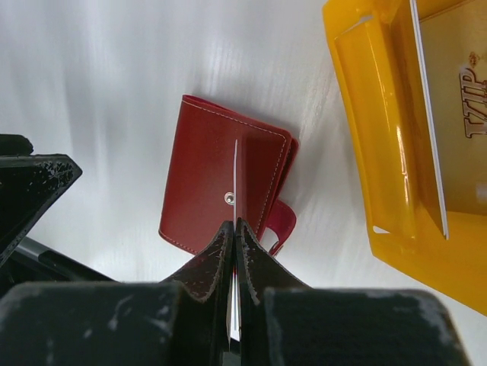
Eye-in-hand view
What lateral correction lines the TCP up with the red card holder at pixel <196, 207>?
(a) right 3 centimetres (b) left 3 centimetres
b
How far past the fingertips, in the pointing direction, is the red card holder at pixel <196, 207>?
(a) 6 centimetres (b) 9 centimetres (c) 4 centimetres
c
